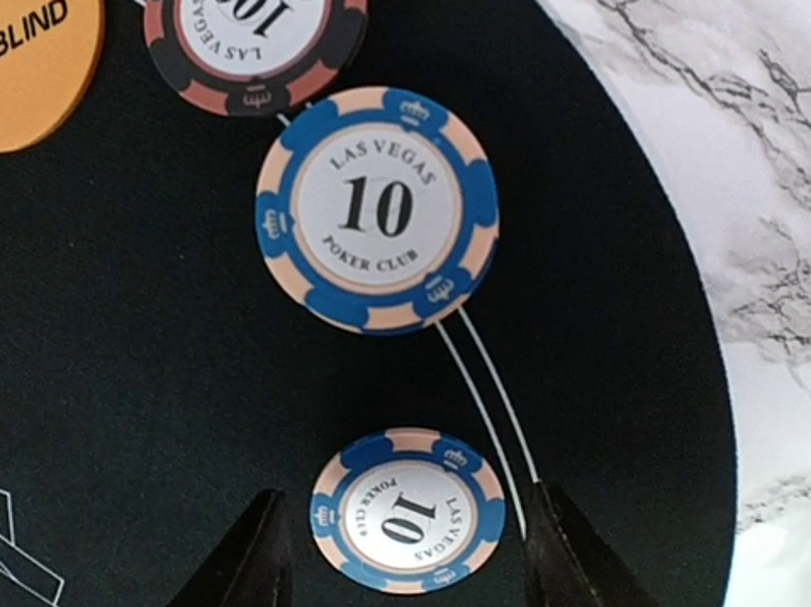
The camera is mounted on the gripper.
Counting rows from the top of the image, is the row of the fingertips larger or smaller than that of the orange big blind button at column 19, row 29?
larger
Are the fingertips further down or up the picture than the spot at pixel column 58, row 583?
up
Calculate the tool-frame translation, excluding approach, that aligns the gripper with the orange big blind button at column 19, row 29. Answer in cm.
8.3cm to the left / 8.0cm up
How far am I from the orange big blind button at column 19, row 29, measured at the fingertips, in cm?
~12.5cm
